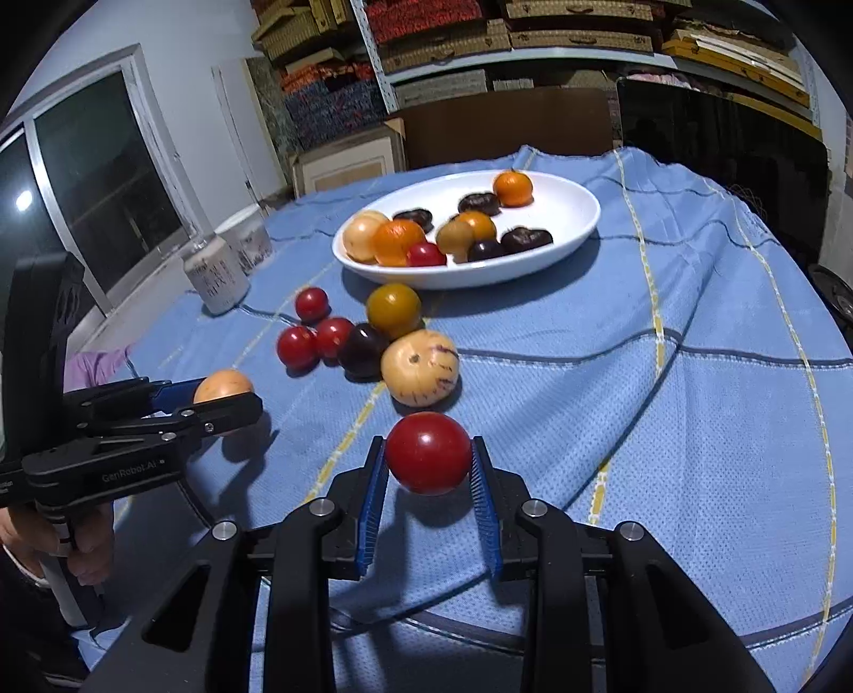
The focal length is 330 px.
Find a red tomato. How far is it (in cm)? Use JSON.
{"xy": [428, 453], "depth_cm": 10.2}
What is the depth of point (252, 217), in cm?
36.2
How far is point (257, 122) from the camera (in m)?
1.128
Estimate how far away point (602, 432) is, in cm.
12.9
